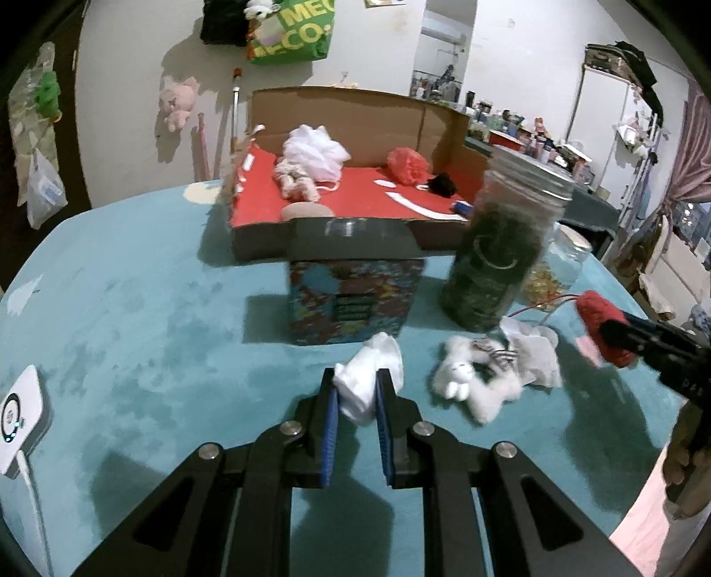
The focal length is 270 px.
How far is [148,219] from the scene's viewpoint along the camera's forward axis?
25.5 centimetres

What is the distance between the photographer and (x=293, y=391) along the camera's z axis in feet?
0.461

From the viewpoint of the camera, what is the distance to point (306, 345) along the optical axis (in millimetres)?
163

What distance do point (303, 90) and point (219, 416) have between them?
0.418m

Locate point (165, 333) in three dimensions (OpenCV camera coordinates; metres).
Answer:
(-0.129, 0.017, 0.152)

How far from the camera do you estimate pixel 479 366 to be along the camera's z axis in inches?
6.32

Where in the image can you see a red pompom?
(407,164)

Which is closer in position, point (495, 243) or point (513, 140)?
point (495, 243)

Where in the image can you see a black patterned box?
(353, 293)

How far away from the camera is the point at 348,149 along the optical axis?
0.391m

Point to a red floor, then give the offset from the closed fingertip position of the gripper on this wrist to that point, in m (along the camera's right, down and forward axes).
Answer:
(356,191), offset (0.000, -0.187, 0.203)

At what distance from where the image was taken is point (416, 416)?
8.2cm

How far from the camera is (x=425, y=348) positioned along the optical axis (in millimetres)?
173

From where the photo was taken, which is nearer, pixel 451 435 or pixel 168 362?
pixel 451 435

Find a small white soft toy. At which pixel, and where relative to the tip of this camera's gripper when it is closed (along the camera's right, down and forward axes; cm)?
(369, 377), offset (0.5, -0.7, -2.3)

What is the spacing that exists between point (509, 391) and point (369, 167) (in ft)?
1.343

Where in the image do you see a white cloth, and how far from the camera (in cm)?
[533, 351], 16.4 cm

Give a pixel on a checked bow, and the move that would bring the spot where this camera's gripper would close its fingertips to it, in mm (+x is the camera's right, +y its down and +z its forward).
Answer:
[504,356], offset (98, -3, 28)

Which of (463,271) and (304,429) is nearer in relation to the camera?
(304,429)

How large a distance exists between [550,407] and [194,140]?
1.456 meters

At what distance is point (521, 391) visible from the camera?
0.510 ft

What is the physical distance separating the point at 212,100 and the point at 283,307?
1.266 meters

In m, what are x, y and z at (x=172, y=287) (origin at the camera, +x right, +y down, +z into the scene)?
(-0.147, -0.017, 0.182)
